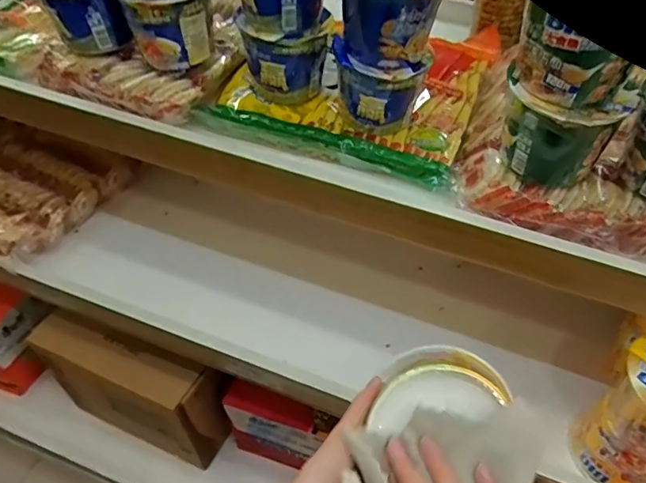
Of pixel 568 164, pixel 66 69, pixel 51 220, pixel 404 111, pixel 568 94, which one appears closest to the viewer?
pixel 568 94

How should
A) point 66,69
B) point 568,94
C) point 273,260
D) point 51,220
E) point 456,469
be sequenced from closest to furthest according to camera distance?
point 456,469, point 568,94, point 66,69, point 51,220, point 273,260

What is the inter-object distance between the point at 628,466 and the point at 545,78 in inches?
20.82

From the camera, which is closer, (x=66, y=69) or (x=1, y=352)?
(x=66, y=69)

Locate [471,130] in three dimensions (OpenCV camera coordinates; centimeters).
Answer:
(21.6, -16.0, 73.2)

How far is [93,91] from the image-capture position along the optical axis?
800 millimetres

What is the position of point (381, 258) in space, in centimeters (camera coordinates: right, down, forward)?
(12.3, 3.5, 106.2)

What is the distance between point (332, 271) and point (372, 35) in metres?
0.57

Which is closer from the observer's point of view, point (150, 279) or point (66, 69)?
point (66, 69)

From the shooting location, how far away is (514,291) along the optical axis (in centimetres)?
92.1

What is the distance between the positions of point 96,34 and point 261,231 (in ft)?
1.51

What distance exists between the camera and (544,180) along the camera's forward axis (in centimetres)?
61.7

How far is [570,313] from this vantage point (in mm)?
843

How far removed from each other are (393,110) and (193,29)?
0.30m

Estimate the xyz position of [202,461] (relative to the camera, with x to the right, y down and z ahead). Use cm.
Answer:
(-24.6, 45.7, 108.6)

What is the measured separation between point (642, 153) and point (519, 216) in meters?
0.15

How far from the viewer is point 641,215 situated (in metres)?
0.58

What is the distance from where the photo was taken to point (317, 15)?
0.71m

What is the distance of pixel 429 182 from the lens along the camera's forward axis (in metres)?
0.68

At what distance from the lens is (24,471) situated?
1.56 meters

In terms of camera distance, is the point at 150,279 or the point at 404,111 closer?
the point at 404,111

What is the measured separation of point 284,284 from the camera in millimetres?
1033

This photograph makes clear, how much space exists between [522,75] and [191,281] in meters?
0.74
